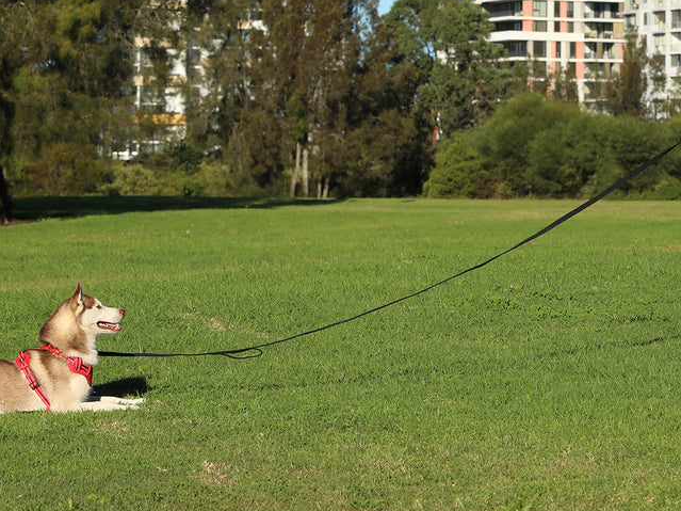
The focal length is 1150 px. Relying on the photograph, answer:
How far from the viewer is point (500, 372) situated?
9867mm

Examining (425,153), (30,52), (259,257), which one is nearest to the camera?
(259,257)

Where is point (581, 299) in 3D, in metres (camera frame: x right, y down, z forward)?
(2.98, 0.54, 14.16)

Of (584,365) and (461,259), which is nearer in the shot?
(584,365)

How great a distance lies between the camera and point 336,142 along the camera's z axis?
223 feet

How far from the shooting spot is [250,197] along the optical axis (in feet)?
181

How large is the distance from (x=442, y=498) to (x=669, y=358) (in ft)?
15.5

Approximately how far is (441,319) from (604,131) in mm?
46296

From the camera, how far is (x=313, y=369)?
1018cm

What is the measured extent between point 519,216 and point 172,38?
13.3 m

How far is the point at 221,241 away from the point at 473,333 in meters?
13.8

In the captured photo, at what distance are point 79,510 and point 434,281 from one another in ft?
33.9

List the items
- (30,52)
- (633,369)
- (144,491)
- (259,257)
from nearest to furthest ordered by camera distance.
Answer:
(144,491)
(633,369)
(259,257)
(30,52)

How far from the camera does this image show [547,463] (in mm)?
6808

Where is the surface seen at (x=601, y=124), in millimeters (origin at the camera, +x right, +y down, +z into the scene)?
(13152, -6605, 57513)

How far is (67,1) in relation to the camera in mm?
34412

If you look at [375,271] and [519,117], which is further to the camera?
[519,117]

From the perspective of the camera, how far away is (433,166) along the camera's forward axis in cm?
7145

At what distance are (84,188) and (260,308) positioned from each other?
54.9 meters

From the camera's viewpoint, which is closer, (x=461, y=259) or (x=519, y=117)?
(x=461, y=259)

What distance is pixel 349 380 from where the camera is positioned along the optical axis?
9.65 meters

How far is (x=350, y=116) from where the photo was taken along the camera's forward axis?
7015 centimetres

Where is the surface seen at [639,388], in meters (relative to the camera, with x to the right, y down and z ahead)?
(2.35, 1.05, 8.95)
